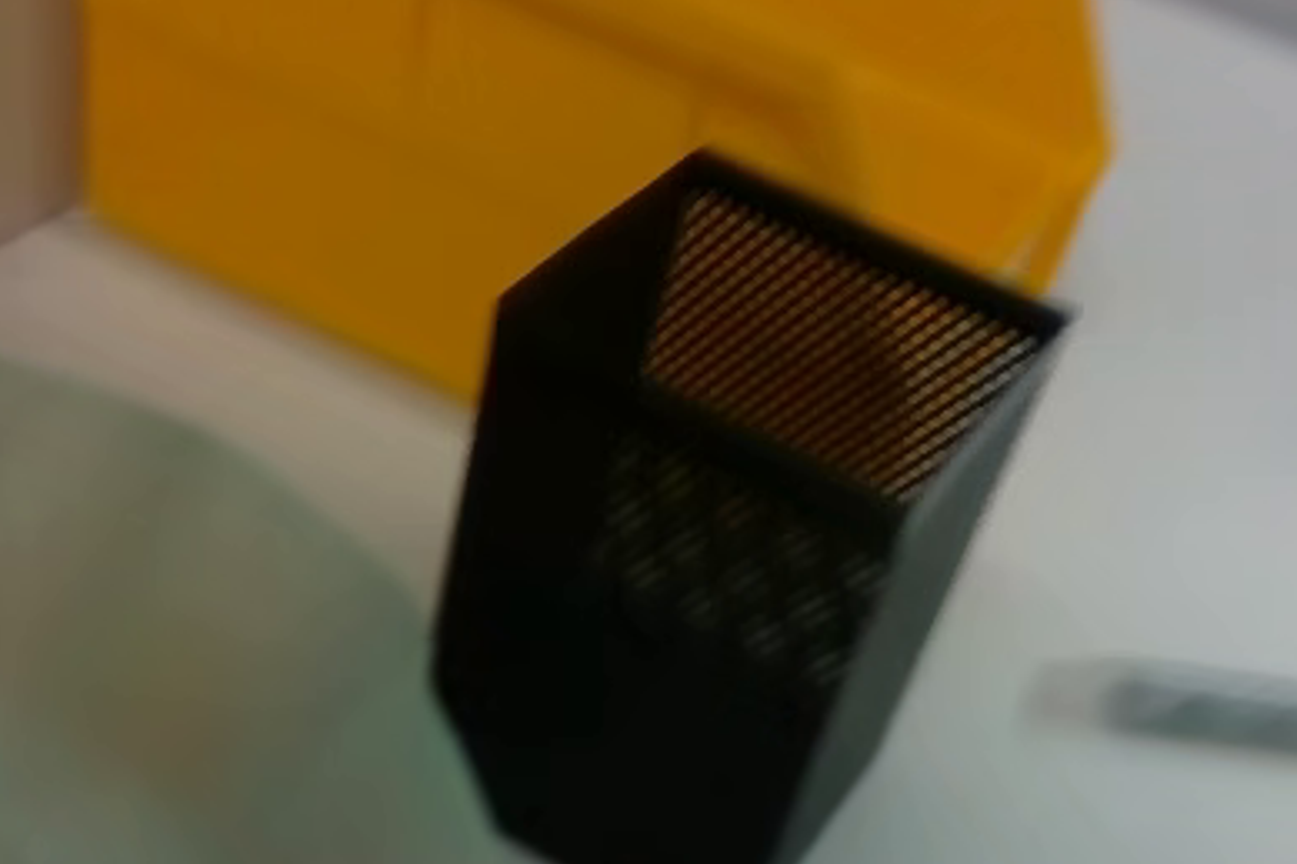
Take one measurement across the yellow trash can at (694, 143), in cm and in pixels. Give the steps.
Real size: about 24.0 cm
Opposite edges: (88, 143), (1105, 143)
Apparent size = 1105 - 88 = 1017 px
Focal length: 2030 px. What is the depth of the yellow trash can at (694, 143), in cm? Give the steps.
Depth = focal length * real size / apparent size = 2030 * 24.0 / 1017 = 47.9 cm
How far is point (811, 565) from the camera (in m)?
0.309
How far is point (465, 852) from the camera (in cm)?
30.6
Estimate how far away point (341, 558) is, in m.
0.350
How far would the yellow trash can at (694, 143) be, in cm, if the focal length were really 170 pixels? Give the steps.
Depth = focal length * real size / apparent size = 170 * 24.0 / 1017 = 4.0 cm
